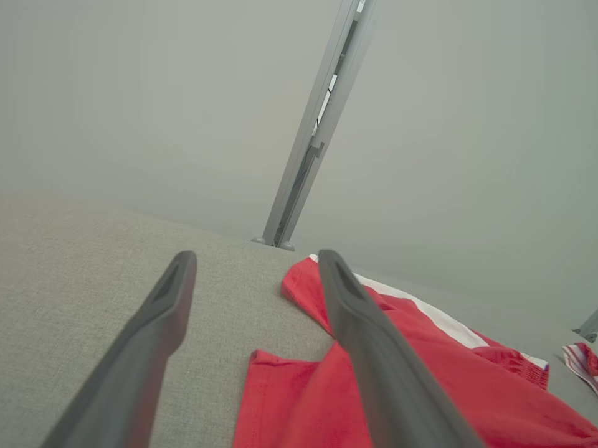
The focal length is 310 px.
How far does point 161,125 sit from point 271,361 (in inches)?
21.83

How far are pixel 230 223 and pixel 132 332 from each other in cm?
68.4

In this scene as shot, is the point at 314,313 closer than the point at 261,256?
Yes

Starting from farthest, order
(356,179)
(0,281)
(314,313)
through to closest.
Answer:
1. (356,179)
2. (314,313)
3. (0,281)

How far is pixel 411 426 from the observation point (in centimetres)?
5.7

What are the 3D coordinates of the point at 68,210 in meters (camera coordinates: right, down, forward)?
(-0.303, -0.018, 0.372)

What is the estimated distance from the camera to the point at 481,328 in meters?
0.464

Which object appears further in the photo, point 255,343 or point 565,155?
point 565,155

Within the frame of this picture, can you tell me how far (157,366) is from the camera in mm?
69

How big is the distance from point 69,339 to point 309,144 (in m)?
0.583

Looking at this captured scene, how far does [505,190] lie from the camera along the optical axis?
796mm

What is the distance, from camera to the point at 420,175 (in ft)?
2.492

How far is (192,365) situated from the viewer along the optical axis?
23.0 cm

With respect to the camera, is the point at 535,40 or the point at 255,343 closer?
the point at 255,343

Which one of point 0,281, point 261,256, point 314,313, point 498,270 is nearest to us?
point 0,281

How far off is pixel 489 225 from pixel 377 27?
55.3cm

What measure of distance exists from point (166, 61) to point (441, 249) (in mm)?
783

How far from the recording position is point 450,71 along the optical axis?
0.669 meters

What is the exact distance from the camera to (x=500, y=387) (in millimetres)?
282

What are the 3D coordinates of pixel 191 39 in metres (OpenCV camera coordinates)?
(-0.202, -0.350, 0.552)

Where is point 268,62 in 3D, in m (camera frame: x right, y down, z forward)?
(-0.061, -0.319, 0.599)

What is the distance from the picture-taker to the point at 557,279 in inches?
36.52

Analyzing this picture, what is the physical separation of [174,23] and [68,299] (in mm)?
528
